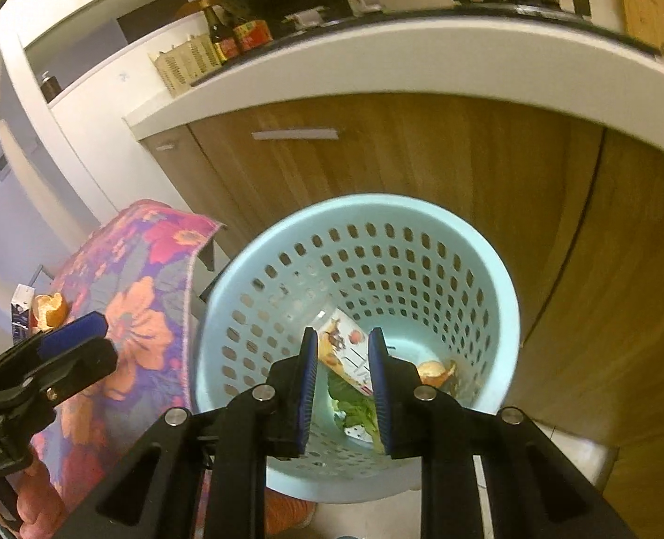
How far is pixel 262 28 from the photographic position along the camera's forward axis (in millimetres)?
692

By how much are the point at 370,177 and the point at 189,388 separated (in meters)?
0.268

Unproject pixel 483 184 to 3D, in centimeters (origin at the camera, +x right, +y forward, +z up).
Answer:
(12.7, 21.2, 7.2)

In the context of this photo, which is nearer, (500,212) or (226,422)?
(226,422)

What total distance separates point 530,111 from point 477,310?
16.6cm

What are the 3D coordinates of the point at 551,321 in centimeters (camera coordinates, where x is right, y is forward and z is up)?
(26.0, 26.7, -6.3)

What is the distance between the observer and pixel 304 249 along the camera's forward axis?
320 mm

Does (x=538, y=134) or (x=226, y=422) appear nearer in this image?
(x=226, y=422)

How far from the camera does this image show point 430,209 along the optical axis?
9.65 inches

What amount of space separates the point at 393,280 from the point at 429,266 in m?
0.066

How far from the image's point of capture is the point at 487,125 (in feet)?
0.554

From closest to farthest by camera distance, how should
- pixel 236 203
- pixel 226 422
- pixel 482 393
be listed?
pixel 226 422
pixel 482 393
pixel 236 203

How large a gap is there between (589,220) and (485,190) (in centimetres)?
9.7

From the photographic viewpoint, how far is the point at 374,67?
6.73 inches

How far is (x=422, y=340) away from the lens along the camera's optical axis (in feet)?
1.318

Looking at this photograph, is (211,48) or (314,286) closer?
(314,286)

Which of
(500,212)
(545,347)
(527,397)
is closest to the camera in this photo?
(500,212)

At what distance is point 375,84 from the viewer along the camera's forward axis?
0.183 m

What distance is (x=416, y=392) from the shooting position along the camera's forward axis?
0.078m

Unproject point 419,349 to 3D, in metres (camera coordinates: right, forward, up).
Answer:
(0.131, 0.410, -0.122)

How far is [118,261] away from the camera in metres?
0.285

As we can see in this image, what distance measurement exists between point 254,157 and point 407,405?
1.349ft

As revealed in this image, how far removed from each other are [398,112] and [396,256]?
158 millimetres
